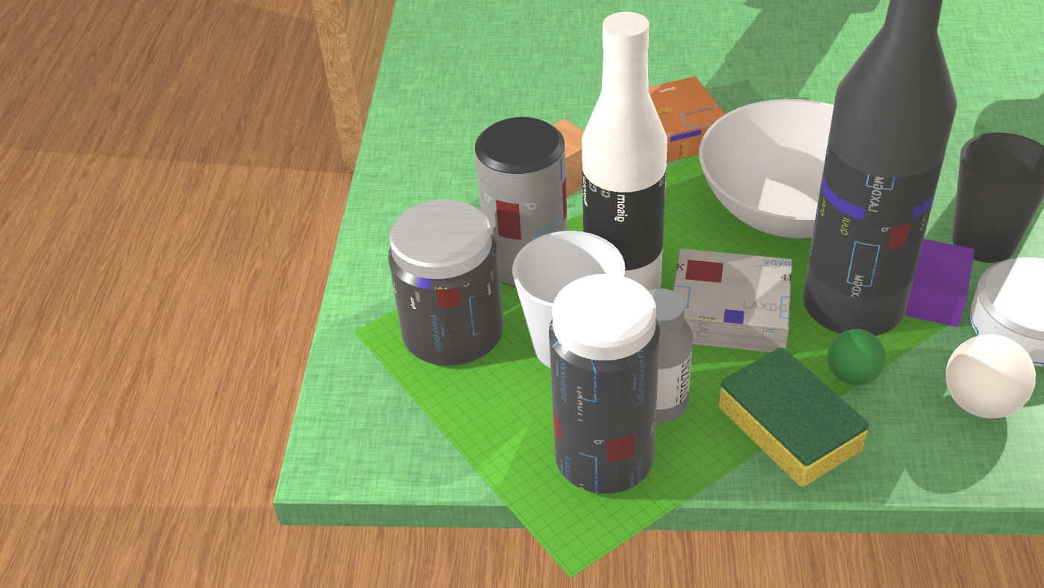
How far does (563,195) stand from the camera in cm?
87.4

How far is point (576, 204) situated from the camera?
98.8 cm

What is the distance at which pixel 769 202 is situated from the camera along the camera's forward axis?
97.0cm

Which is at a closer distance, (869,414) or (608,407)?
(608,407)

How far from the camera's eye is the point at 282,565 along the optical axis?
1544mm

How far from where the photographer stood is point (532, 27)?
1191 millimetres

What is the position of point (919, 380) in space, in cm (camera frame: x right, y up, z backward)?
(28.3, -6.1, -83.0)

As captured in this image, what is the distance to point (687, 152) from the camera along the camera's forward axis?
3.352 feet

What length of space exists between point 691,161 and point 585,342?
391 millimetres

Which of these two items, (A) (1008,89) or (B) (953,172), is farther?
(A) (1008,89)

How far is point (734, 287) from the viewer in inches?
34.11

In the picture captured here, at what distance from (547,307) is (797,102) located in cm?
33.7

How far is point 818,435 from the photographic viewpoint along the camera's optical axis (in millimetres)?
763

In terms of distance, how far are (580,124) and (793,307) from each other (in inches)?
11.37

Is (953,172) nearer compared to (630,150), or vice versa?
(630,150)

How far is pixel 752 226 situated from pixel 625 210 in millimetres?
145

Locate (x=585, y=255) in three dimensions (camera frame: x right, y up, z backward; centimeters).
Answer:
(4.6, 2.8, -85.1)
